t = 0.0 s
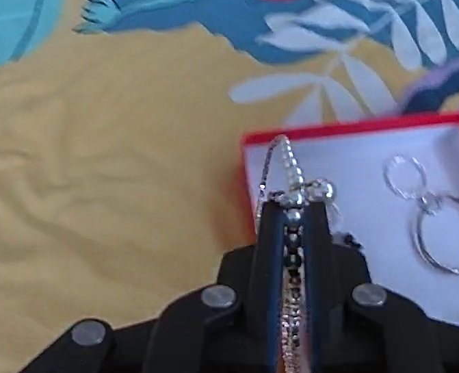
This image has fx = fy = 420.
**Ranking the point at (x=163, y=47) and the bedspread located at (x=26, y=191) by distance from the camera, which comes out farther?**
the point at (x=163, y=47)

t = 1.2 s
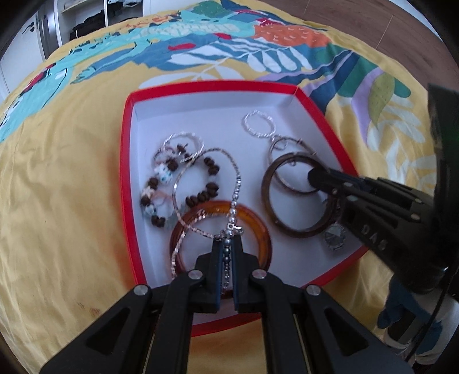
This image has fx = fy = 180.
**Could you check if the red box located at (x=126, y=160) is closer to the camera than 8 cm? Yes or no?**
no

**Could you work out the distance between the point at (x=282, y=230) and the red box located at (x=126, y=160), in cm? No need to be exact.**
13 cm

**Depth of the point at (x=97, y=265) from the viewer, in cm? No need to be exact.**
10 cm

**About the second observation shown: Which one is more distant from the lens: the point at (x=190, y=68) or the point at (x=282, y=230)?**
the point at (x=190, y=68)

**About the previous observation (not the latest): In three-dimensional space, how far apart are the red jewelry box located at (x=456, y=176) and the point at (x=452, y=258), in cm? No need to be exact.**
8 cm

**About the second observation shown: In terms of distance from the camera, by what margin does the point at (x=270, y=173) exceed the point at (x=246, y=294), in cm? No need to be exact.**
8 cm

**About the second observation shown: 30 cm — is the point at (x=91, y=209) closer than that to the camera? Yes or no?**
yes

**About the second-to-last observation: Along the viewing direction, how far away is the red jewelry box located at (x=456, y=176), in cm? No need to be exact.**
33 cm

